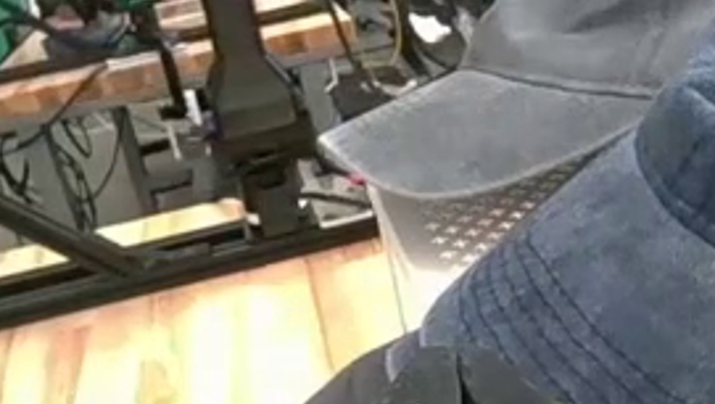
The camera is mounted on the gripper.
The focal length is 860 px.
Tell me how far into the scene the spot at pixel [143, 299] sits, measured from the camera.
Around 0.763 metres.

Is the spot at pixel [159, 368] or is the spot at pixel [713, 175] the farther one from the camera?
The spot at pixel [159, 368].

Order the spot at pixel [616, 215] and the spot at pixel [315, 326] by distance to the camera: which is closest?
The spot at pixel [616, 215].

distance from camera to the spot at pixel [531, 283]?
Around 0.215 metres.

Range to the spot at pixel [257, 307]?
Around 0.708 metres.

